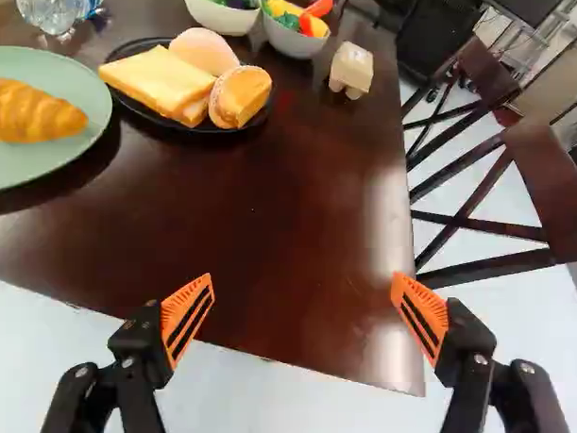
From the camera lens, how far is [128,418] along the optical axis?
3.31 inches

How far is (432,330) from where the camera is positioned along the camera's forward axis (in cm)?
11.8

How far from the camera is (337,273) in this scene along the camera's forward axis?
28.5cm

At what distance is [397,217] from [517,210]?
2489mm

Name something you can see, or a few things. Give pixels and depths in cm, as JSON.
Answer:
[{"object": "desk", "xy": [275, 206], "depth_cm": 31.6}]

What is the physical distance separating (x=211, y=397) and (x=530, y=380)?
2.945 feet

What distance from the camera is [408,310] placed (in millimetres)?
146

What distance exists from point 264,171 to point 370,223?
18.0cm

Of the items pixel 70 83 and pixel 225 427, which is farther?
pixel 225 427

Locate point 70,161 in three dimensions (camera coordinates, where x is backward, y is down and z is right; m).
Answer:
(-0.255, -0.058, -0.234)

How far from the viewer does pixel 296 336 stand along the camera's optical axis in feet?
0.763

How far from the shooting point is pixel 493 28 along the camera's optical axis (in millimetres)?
2790

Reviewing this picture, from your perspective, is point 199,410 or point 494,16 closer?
point 199,410

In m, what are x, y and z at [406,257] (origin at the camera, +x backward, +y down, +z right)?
(-0.329, 0.062, 0.177)

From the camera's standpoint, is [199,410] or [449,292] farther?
[449,292]

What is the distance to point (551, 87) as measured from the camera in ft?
10.174

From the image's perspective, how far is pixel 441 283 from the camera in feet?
1.601

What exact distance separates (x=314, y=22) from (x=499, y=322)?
1.714 m
